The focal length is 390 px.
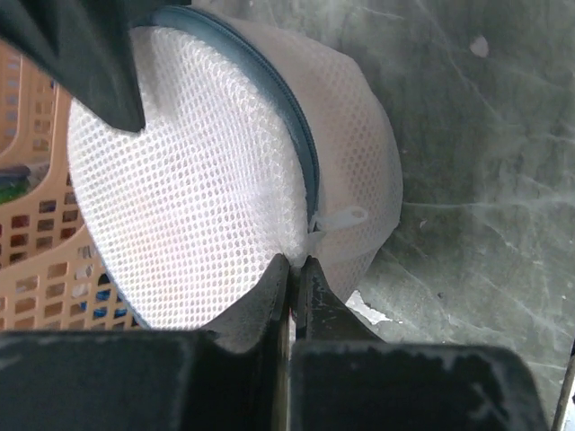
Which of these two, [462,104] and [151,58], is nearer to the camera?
[151,58]

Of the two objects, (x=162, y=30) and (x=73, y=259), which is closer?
(x=162, y=30)

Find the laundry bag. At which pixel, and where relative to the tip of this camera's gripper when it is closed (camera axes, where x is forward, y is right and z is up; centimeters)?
[206, 180], offset (0.6, -3.7, 3.2)

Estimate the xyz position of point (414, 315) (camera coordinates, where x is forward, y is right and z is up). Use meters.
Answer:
(0.243, 0.082, -0.064)

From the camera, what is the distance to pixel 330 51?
0.180m

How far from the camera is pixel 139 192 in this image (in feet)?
0.585

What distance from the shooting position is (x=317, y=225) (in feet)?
0.459

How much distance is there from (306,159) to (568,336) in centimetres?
17.0

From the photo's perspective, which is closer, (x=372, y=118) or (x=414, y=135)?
(x=372, y=118)

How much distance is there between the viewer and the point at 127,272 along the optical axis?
0.199 m

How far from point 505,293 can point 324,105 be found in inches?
5.74

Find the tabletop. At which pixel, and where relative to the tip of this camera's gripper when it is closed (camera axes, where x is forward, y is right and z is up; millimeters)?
[493, 180], offset (54, 107, 38)

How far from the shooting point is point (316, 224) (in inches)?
5.48

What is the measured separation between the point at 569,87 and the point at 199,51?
17.1 cm

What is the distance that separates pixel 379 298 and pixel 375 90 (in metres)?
0.137

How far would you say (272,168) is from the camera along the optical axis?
0.131 metres

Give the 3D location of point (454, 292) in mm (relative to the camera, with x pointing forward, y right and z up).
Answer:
(224, 100, -46)

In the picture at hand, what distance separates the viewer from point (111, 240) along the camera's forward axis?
19.9 centimetres

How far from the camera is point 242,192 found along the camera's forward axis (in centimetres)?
14.5
